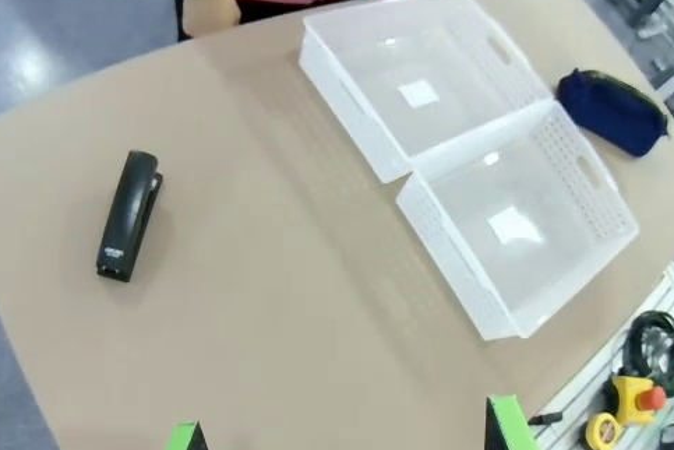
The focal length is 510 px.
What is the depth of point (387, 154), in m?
0.53
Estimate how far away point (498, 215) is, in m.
0.61
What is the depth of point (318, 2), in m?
0.80
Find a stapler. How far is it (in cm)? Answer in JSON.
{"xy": [127, 213], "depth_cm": 43.7}
